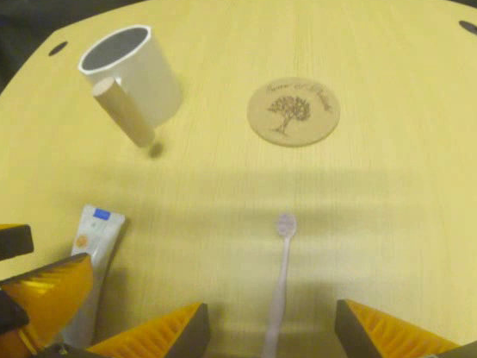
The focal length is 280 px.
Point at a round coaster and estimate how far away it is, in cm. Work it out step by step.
Location: (293, 105)
Opposite edges: (248, 112), (339, 112)
Span in the image = 339 − 248 = 91 px
Physical span ≈ 9.1 cm
Distance from the camera = focal length × physical span ÷ span in the image = 280 × 9.1 ÷ 91 = 28.0 cm
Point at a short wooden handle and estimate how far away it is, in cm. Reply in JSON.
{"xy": [109, 94], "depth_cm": 16.3}
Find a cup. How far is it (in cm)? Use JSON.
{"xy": [124, 58], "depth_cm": 18.3}
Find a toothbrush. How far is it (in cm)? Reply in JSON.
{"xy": [285, 226], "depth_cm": 21.3}
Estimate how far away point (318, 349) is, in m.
0.169
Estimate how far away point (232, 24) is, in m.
0.363
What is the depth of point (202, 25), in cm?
37.2
